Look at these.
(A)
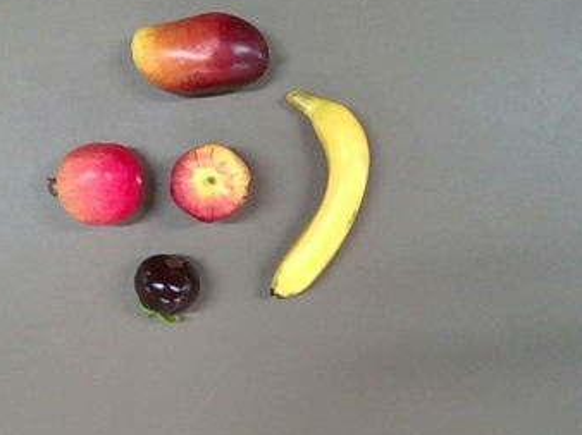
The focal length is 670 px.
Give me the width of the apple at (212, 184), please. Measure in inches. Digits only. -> 2.7
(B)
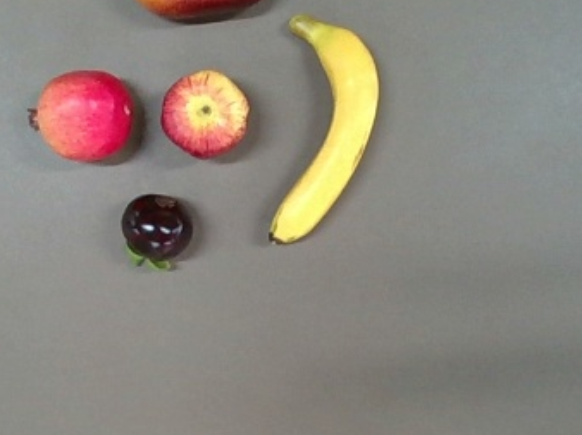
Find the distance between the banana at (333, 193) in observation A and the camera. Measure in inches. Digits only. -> 23.7
